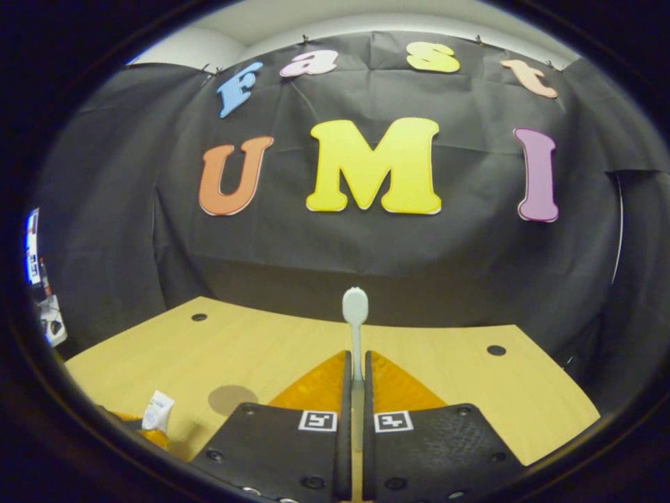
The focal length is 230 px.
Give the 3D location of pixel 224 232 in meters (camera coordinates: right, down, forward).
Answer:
(-0.345, -0.069, 0.631)

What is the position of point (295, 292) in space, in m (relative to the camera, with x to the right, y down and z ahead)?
(-0.110, 0.126, 0.597)

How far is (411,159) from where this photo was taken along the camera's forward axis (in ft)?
1.640

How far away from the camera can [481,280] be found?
47.2 cm

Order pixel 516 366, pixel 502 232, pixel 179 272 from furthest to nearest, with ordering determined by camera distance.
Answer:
pixel 179 272 → pixel 502 232 → pixel 516 366

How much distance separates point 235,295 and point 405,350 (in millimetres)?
532

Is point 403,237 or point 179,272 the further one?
point 179,272

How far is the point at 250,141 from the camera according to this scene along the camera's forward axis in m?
0.600

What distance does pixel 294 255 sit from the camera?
58.5cm

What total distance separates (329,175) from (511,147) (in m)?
0.522

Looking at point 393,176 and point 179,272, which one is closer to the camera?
point 393,176

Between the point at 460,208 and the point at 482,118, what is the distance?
346mm

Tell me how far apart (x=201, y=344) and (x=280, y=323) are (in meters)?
0.232

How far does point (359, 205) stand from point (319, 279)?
238mm

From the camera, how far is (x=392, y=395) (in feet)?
0.268

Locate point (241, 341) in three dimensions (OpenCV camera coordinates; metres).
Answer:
(-0.231, 0.241, 0.461)

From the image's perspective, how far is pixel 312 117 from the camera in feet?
1.829

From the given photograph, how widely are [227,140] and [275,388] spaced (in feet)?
2.697

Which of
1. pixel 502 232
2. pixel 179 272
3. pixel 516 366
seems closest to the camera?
pixel 516 366

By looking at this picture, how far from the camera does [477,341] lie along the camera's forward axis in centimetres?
43.1

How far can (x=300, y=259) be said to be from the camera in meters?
0.582

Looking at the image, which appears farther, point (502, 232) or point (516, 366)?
point (502, 232)

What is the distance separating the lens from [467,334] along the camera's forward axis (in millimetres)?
475
